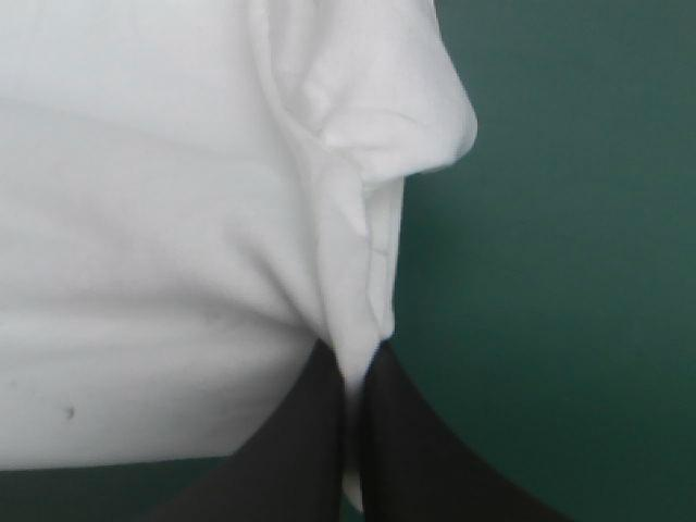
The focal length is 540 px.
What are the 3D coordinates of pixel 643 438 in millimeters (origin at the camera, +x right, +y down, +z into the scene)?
(135, 92, 246)

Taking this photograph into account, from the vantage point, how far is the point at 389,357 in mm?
107

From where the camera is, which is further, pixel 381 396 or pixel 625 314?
pixel 625 314

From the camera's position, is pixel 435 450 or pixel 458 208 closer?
pixel 435 450

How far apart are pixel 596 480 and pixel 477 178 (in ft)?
0.496

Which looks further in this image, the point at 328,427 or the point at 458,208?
the point at 458,208

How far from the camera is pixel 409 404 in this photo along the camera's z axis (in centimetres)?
9.0

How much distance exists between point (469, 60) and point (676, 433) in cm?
19.1

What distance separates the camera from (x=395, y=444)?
0.078 m

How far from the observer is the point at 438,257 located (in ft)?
0.770

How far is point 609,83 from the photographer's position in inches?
8.54

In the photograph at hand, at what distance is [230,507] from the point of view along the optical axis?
61 mm

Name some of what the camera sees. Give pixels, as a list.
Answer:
- T-shirt (219, 218)

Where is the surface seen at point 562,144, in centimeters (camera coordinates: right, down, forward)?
(8.9, -3.8, 22.3)

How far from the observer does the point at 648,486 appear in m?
0.250

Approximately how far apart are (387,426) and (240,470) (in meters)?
0.024

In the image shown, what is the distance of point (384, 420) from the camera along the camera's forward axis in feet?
0.278

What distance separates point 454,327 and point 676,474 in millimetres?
124
